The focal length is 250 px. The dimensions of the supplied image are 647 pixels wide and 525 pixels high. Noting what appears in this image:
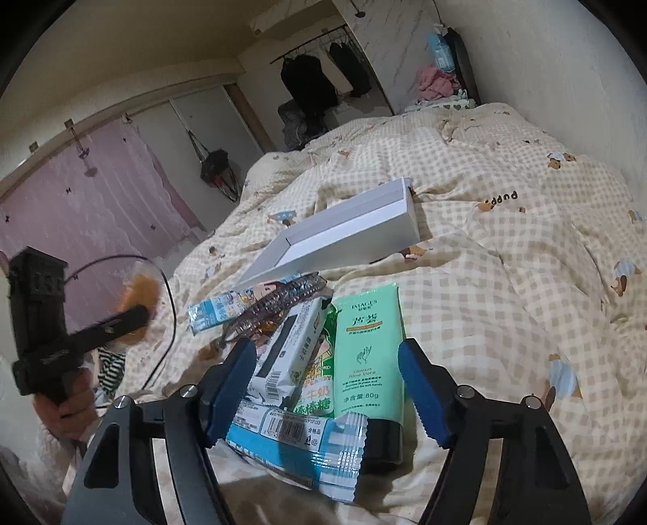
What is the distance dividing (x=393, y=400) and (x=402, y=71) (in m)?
2.264

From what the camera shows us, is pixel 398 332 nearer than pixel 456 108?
Yes

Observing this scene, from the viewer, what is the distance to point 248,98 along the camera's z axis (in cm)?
235.5

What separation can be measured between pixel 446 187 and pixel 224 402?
38.6 centimetres

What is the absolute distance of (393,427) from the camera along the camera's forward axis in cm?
9.7

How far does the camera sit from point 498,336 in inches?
5.03

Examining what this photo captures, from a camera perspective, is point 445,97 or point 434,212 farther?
point 445,97

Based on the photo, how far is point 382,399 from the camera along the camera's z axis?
10.8 cm

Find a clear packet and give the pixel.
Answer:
(275, 307)

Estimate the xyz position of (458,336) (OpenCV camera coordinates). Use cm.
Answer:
(8.5, 3.9, 14.0)

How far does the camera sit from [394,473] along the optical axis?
0.086 m

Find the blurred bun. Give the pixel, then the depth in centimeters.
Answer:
[140, 295], 16.5 centimeters

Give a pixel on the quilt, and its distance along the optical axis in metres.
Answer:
[506,263], 0.216 metres

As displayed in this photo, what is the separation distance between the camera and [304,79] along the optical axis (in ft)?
6.012

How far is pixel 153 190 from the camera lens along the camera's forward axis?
4.675 feet

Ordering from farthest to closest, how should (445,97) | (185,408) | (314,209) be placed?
(445,97)
(314,209)
(185,408)

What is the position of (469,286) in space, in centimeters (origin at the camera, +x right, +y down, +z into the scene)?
(11.5, 0.8, 17.7)

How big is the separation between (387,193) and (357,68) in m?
2.099

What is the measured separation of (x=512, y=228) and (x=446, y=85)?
1.458 metres

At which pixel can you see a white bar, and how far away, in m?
(287, 355), 0.164 m

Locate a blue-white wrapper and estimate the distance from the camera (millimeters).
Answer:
(299, 448), 94 millimeters

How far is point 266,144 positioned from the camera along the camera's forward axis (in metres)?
2.666

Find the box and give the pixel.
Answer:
(344, 234)
